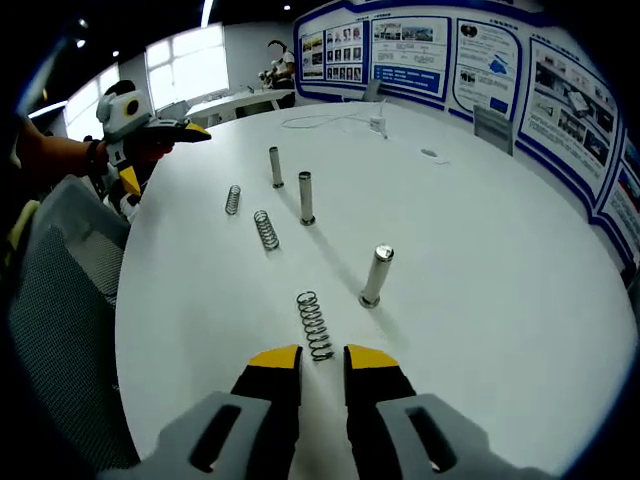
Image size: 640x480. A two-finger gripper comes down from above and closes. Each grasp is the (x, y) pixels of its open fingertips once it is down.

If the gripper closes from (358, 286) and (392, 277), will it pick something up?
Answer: Yes

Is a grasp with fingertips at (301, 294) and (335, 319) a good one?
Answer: No

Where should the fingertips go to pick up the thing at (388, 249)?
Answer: [[360, 269], [393, 290]]

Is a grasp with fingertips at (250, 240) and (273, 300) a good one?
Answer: No

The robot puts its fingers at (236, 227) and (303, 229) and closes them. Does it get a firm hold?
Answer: No

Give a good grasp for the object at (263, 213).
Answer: [[261, 209], [276, 253]]

